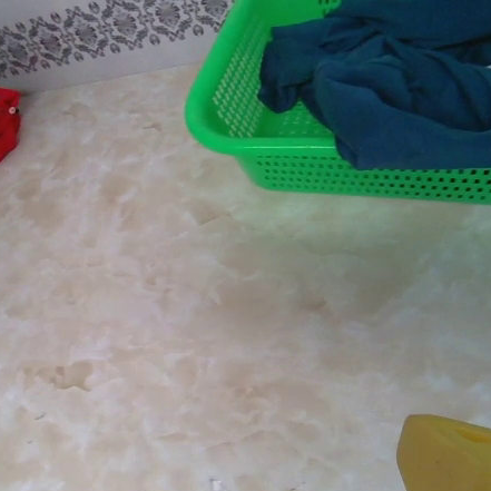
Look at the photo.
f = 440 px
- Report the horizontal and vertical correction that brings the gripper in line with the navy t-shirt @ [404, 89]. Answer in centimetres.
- Right: 14.7 cm, up: 5.6 cm.
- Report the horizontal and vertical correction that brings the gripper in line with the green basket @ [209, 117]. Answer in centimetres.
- Right: 2.5 cm, up: 2.9 cm.
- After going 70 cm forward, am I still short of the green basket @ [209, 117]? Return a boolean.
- False
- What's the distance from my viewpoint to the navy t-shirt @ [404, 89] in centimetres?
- 28.5 cm.
